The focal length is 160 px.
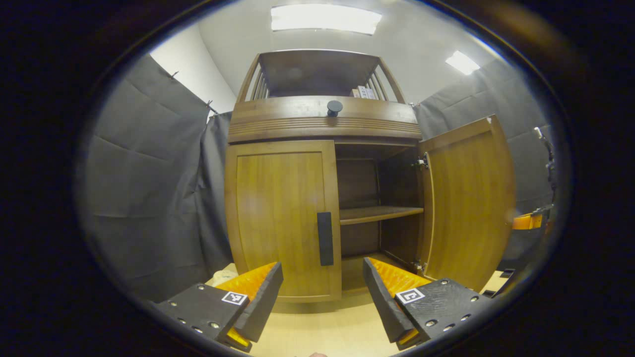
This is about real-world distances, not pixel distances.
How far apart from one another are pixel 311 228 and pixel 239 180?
16.4 cm

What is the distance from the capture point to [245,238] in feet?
0.835

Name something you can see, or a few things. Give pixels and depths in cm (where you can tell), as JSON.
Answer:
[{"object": "dark vertical handle", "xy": [325, 239], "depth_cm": 26.4}, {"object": "shelf", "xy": [379, 213]}, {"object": "round dark knob", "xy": [334, 107]}, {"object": "pale wooden table", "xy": [322, 332]}]

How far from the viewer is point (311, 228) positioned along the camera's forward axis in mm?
277

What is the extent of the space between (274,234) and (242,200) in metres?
0.090

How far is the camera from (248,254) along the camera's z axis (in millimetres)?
251

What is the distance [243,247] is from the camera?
0.825ft

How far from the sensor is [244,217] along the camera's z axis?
259mm

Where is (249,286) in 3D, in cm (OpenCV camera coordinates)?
(-4.5, 8.1, 7.8)

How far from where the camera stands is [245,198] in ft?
0.861

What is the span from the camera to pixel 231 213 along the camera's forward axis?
0.256 metres

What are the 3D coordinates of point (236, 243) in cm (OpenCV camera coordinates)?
(-14.8, 13.2, 25.0)

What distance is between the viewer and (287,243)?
26.7 centimetres

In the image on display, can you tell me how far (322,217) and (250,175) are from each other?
15.3 centimetres
